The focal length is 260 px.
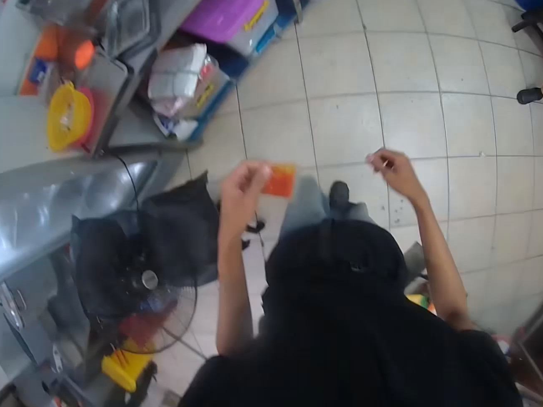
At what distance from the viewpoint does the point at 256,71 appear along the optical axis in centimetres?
140.1

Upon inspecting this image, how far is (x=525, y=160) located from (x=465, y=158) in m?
0.634

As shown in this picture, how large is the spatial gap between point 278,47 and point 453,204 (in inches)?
58.13

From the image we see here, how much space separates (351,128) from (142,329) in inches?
84.95

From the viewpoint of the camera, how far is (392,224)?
4.711 feet

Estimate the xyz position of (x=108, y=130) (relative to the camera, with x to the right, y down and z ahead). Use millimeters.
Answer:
(-581, -264, 750)

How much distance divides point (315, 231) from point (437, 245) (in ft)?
0.781

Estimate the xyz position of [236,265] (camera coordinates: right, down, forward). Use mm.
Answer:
(-60, 102, 418)

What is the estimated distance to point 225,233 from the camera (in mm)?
407

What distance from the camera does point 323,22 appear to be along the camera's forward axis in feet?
4.103

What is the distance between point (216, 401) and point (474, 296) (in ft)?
6.844

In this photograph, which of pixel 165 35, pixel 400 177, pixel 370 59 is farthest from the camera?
pixel 370 59

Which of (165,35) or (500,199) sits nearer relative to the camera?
(165,35)

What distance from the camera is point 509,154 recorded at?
1.172 metres

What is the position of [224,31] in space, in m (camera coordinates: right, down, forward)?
(-0.228, -0.765, 0.947)

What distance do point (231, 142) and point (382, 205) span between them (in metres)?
0.975

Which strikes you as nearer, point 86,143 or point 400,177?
point 400,177

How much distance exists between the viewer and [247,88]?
1428 millimetres

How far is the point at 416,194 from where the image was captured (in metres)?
0.419

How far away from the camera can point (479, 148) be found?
121.0 centimetres

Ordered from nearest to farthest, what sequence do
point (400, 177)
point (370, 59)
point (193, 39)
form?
point (400, 177)
point (193, 39)
point (370, 59)

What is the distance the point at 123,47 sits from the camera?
0.645 meters
